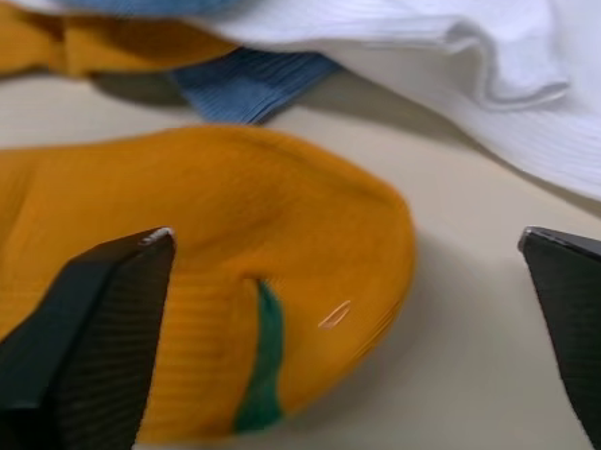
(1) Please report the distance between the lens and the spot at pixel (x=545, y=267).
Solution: 3.7 in
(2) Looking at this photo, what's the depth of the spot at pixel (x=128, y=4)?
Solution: 5.5 in
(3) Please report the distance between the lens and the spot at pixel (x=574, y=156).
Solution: 5.4 in
